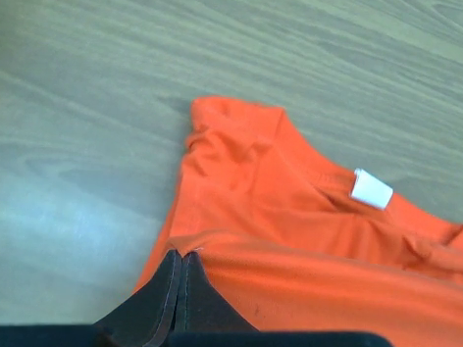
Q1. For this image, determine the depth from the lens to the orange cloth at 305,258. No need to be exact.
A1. 18 centimetres

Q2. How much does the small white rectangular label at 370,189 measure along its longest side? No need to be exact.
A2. 3 centimetres

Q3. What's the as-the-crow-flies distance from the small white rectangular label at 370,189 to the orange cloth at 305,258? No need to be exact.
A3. 14 centimetres

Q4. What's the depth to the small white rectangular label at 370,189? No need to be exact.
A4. 28 centimetres

